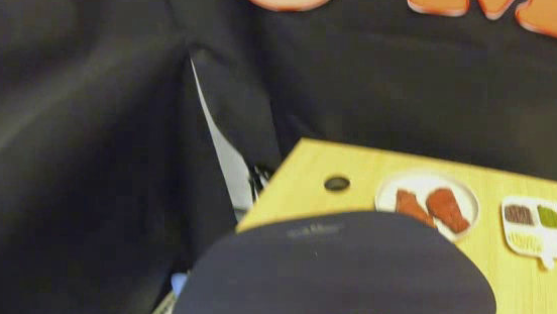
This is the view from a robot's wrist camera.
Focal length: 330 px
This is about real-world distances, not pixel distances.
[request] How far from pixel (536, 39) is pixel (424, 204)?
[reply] 0.44 m
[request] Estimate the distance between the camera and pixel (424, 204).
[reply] 0.53 m
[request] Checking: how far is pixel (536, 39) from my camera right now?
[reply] 0.44 m
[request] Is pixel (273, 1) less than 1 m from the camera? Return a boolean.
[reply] True
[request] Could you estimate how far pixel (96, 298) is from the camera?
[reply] 0.77 m
